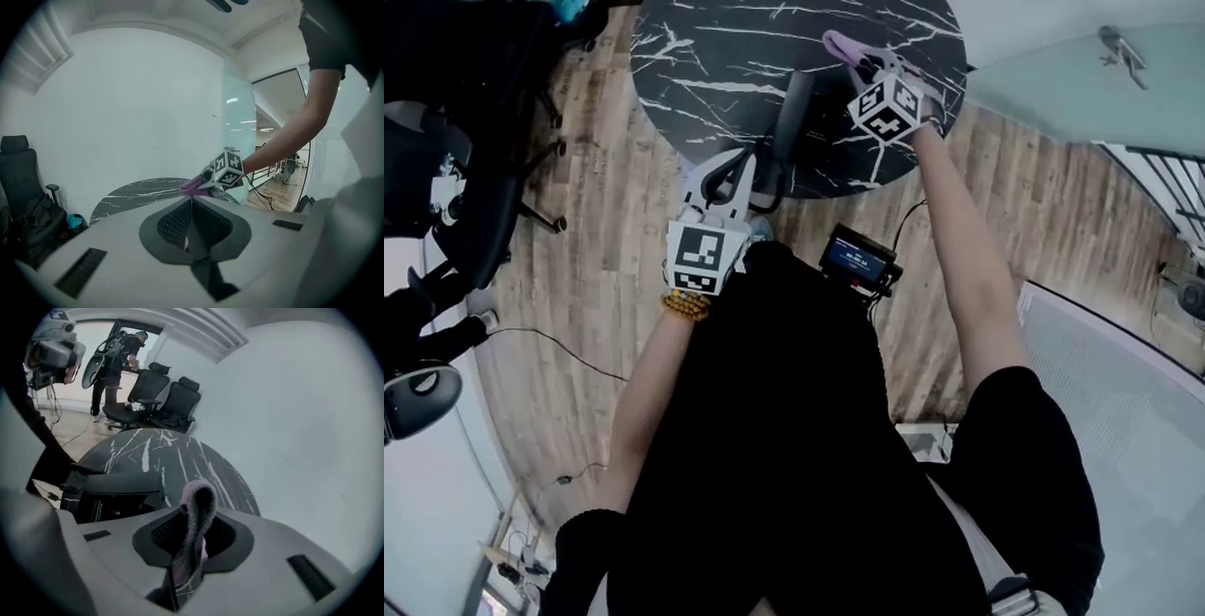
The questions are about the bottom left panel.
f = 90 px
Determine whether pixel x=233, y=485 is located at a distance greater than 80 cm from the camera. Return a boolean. False
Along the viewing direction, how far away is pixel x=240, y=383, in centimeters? 69.0 cm.
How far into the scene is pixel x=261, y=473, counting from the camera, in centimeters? 47.8 cm.
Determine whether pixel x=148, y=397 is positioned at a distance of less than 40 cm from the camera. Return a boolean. False
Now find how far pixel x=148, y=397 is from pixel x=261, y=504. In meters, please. 1.658 m.
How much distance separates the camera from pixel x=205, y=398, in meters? 1.258 m.
